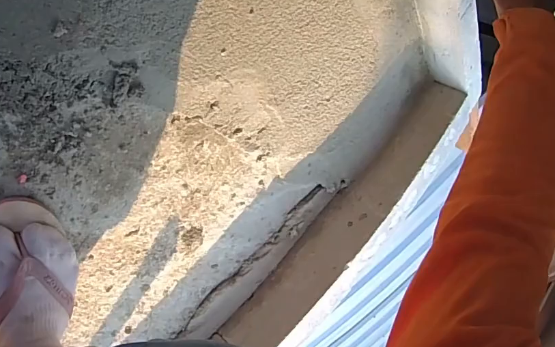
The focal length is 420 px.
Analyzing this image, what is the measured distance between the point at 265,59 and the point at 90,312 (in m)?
0.375

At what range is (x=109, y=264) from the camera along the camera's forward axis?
45.7 cm

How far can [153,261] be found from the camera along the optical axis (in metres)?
0.501

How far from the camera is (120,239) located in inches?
17.85

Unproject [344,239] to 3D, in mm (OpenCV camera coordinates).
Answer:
(106, 99, 641)

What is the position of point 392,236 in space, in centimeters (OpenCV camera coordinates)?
(19.4, 9.9, 67.1)

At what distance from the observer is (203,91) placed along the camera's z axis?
17.39 inches

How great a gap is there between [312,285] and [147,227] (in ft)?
0.894

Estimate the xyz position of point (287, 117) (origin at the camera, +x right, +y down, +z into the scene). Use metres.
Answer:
(0.015, -0.072, 0.543)

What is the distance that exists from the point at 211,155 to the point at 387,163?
0.324 metres

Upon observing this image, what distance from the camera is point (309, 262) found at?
2.109 ft

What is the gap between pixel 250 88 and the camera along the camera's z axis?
484 millimetres

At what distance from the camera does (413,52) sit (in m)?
0.694

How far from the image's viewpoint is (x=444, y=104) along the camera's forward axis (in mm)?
711

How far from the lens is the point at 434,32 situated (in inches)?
25.55

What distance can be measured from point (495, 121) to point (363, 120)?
0.349 metres

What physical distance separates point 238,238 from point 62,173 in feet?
0.939

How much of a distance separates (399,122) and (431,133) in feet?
0.203
